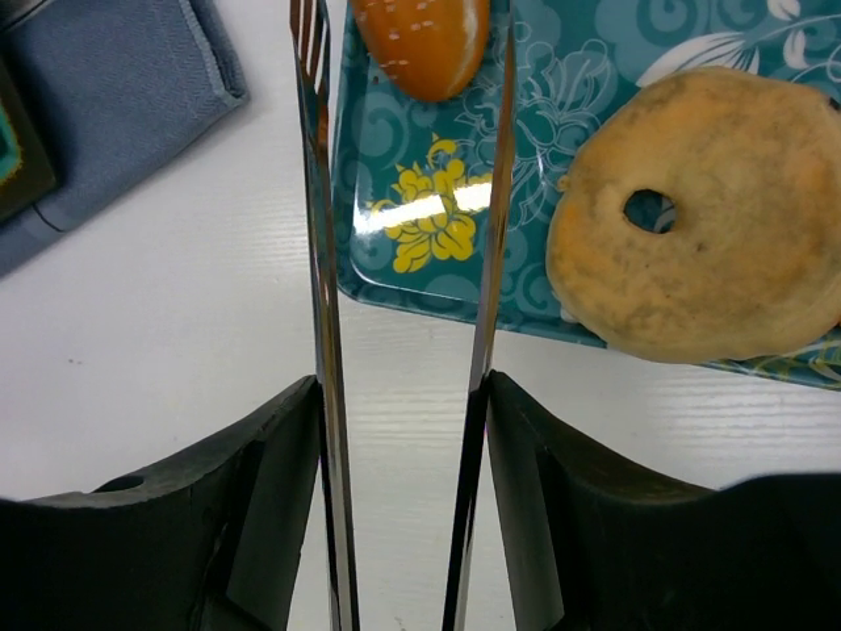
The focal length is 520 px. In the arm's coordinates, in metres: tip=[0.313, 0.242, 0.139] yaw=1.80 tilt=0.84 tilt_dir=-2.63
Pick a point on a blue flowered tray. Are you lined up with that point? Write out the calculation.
Blue flowered tray: at (413, 163)
Going straight down, the gripper lands at: (478, 343)
Gap right in the image ~ -0.029 m
Gap up in the image ~ 0.086 m
Image right, in the arm's axes = (cos(yaw), sin(yaw)) = (cos(1.80), sin(1.80)) = (-0.227, 0.974)
Image up, in the arm's axes = (-sin(yaw), cos(yaw)) = (-0.974, -0.227)
Move = gap right * image right + gap up * image up = -0.029 * (-0.227, 0.974) + 0.086 * (-0.974, -0.227) = (-0.077, -0.048) m
New position = tip + move = (0.313, 0.242) + (-0.077, -0.048) = (0.236, 0.194) m
Distance to move = sqrt((-0.077)**2 + (-0.048)**2) = 0.091 m
Lined up (within 0.02 m)? 0.091 >= 0.02, so no
